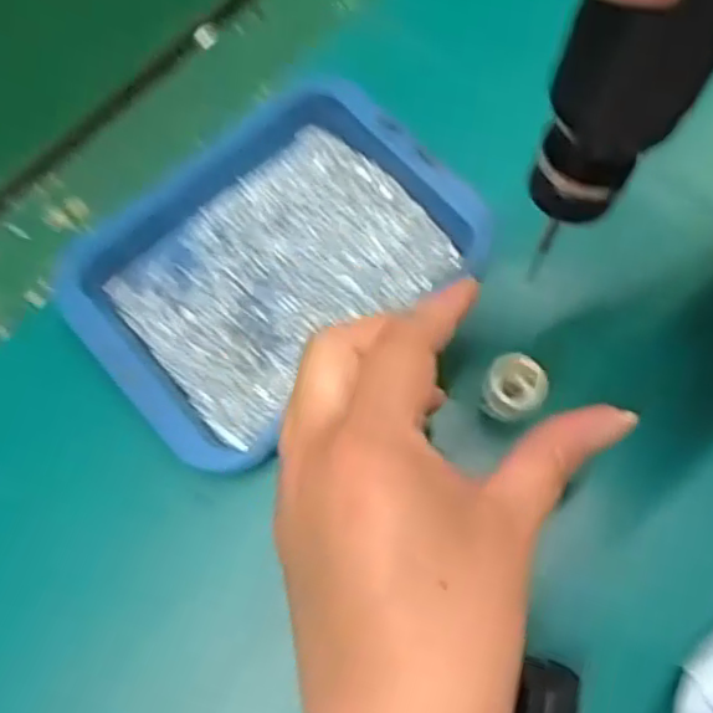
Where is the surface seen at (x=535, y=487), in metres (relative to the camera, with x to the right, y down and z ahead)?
(0.054, 0.039, 0.230)

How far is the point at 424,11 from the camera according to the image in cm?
37.9

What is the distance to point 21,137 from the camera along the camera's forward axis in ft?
1.557

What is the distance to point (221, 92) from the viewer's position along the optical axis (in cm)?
37.4

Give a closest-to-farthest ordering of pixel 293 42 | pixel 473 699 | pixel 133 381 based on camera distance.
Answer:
pixel 473 699
pixel 133 381
pixel 293 42

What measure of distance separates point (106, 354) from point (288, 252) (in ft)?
0.286

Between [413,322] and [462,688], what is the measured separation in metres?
0.101

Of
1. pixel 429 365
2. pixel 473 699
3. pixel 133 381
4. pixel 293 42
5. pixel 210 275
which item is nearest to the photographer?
pixel 473 699

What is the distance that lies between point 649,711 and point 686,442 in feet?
0.341

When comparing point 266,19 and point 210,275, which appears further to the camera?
point 266,19

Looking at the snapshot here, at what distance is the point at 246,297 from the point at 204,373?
0.037 metres

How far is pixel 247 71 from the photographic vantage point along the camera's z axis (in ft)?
1.230

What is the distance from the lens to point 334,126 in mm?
349

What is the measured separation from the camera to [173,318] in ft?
1.082

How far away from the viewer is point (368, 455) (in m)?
0.210

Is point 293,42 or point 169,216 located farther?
point 293,42

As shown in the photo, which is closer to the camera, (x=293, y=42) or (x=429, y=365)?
(x=429, y=365)

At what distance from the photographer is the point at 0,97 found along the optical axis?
18.29 inches

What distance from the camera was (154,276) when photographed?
0.336m

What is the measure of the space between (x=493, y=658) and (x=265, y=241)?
0.665 ft

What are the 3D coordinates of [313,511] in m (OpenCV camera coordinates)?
(-0.012, 0.043, 0.217)

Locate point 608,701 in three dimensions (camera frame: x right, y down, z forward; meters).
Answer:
(0.093, 0.127, 0.285)

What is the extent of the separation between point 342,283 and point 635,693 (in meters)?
0.195
